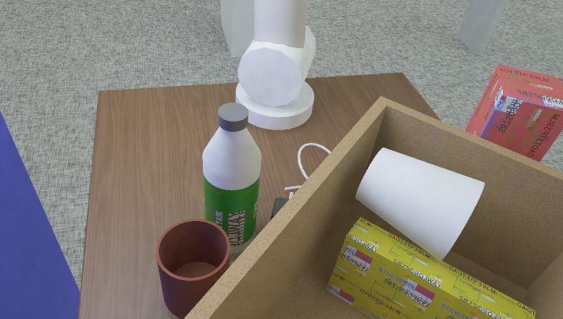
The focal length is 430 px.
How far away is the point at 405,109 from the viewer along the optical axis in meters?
0.494

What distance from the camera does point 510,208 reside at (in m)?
0.482

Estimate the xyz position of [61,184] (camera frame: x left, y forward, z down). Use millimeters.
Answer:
(775, 1508, 87)

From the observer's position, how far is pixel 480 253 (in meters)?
0.539

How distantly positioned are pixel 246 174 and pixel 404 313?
0.218m

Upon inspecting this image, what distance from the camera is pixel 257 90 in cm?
67.5

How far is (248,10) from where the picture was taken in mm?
2059

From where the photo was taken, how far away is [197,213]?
1.882ft

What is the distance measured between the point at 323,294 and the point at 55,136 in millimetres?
1521

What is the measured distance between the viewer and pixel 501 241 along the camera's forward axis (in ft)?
1.682

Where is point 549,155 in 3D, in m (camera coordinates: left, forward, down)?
(-1.162, 1.884, -0.016)

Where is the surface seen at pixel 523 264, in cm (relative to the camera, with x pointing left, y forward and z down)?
(-28.5, 51.3, 12.3)

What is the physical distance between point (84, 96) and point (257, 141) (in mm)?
1466

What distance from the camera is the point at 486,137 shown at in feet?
1.673

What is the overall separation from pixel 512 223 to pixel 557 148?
1736mm

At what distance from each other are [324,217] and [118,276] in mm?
247

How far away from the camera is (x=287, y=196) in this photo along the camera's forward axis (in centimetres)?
61.1

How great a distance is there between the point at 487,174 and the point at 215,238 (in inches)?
12.02
